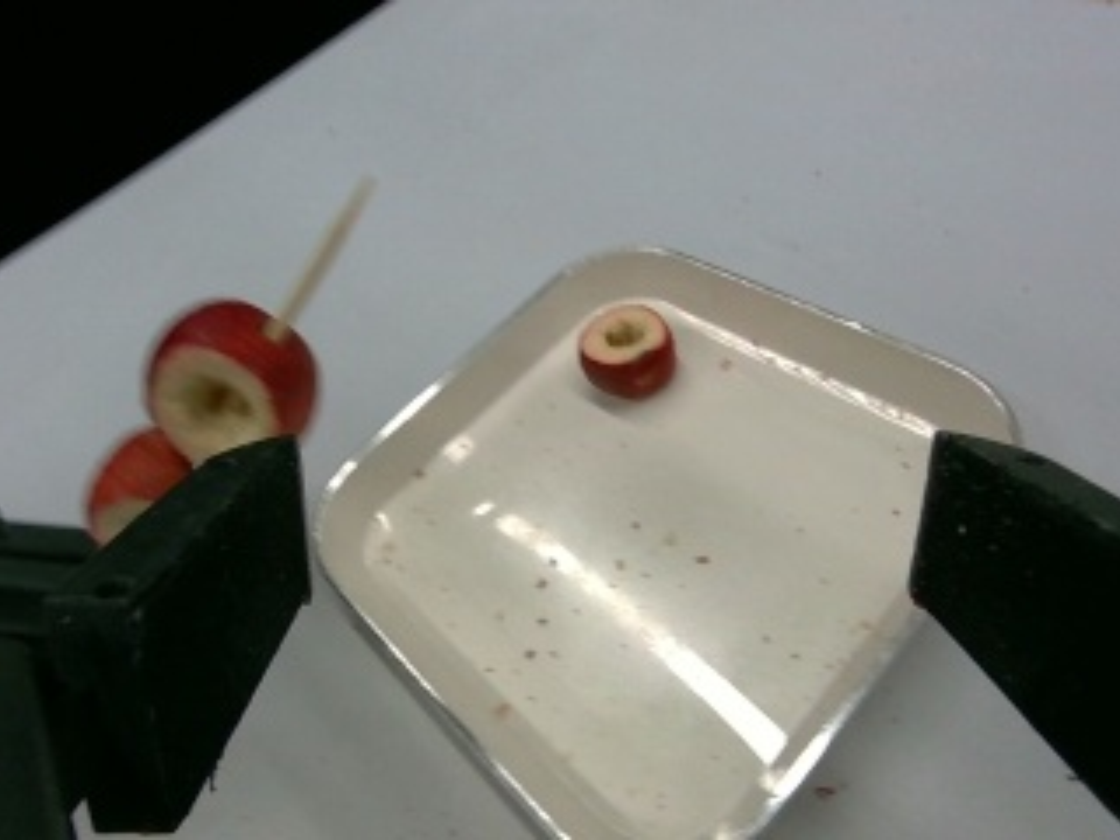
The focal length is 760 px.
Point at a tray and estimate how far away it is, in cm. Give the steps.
Pixel: (617, 568)
Opposite edges: (460, 737), (869, 329)
Size in pixels = sqrt((869 - 460)**2 + (737 - 329)**2) = 578 px
Physical size ~ 15.2 cm
Depth = focal length * physical size / size in pixels = 760 * 15.2 / 578 = 20.0 cm
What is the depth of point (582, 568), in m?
0.207
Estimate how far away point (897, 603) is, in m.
0.175
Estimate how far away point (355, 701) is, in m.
0.206
